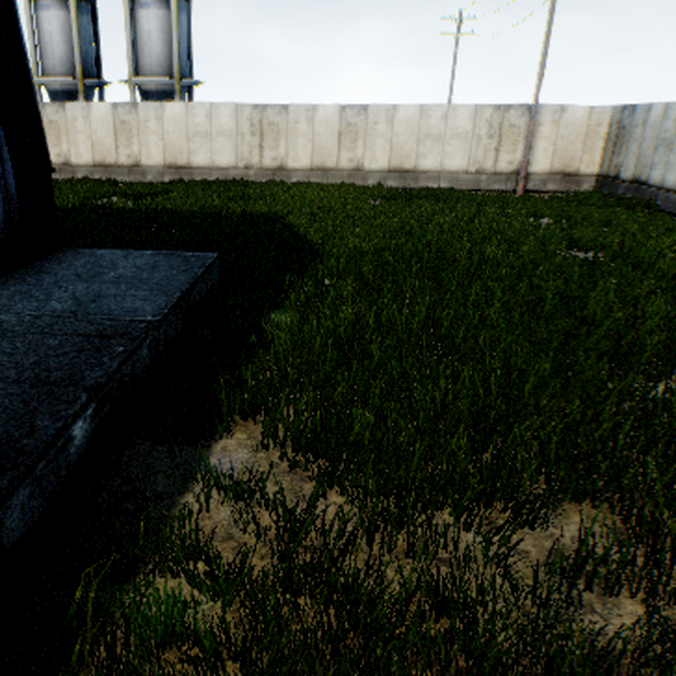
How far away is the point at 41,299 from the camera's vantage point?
26.0 feet

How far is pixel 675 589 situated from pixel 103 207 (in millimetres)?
18731

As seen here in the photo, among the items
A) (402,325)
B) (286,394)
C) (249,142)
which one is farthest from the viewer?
(249,142)

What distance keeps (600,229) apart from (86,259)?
1478 cm

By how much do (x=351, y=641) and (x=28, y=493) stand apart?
2.55 m

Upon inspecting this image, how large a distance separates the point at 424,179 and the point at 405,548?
27073 millimetres

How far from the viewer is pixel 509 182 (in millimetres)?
30022

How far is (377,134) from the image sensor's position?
95.9 ft

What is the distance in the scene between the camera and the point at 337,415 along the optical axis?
600 centimetres

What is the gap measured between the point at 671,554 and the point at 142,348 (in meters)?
5.34

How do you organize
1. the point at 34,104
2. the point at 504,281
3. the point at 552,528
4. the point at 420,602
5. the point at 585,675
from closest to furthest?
1. the point at 585,675
2. the point at 420,602
3. the point at 552,528
4. the point at 34,104
5. the point at 504,281

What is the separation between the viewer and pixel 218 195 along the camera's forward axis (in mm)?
22978

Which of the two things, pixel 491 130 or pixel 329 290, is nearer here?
pixel 329 290

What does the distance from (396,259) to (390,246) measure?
146 cm

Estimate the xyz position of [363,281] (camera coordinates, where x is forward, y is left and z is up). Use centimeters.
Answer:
(1137, -39, 103)

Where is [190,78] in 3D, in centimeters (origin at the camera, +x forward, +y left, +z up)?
(3666, 925, 1579)

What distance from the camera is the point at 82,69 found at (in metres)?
33.6

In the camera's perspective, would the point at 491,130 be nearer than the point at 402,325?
No

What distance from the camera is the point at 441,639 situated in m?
3.53

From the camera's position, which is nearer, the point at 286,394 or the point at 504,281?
the point at 286,394

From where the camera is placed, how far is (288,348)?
739 cm

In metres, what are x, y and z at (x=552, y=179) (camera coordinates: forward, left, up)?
(29.99, -9.65, 7.25)

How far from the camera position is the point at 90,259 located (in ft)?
34.4
